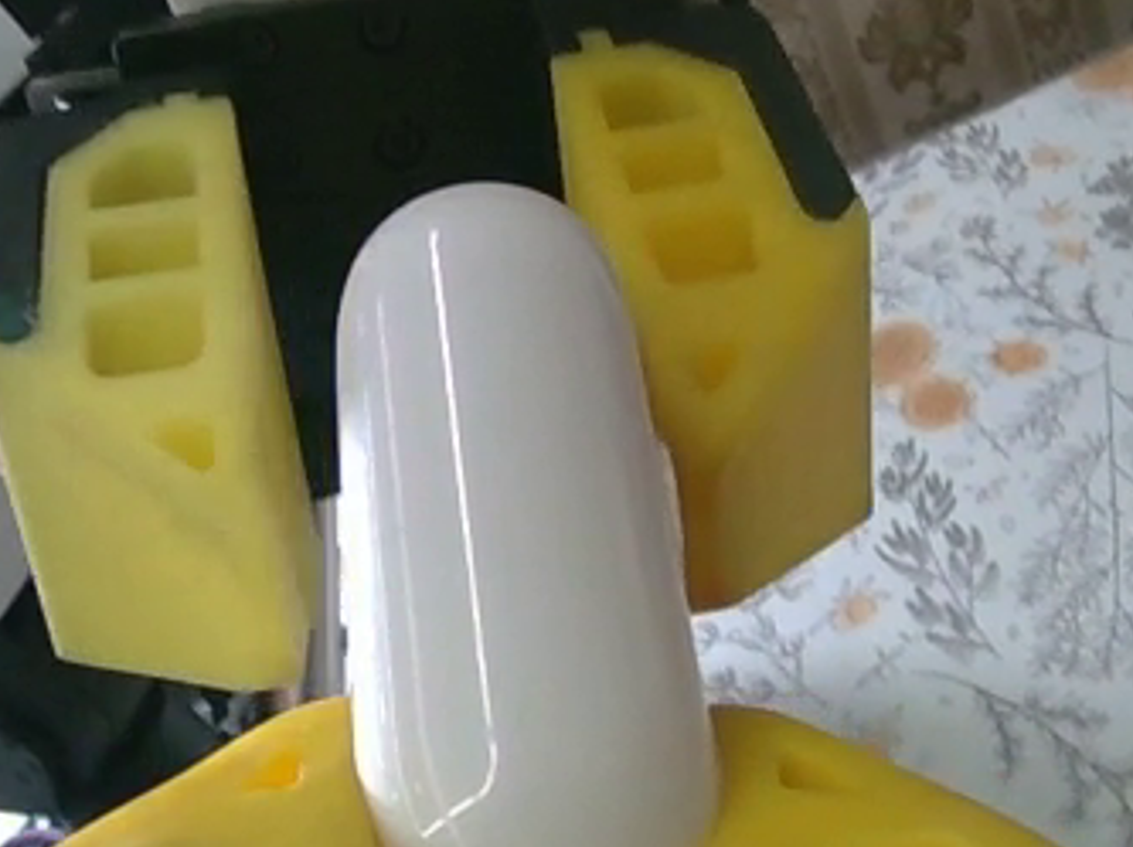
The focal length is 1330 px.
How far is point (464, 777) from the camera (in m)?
0.071
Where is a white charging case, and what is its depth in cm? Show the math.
Position in the image: (508, 562)
Edge pixels: (340, 660), (690, 604)
Size in the image = √((690 − 340)² + (660 − 604)²) = 354 px
True size ≈ 2.1 cm
Depth = focal length × true size / size in the image = 1330 × 2.1 / 354 = 7.9 cm
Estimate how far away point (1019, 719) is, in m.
0.422
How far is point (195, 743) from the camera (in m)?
0.482
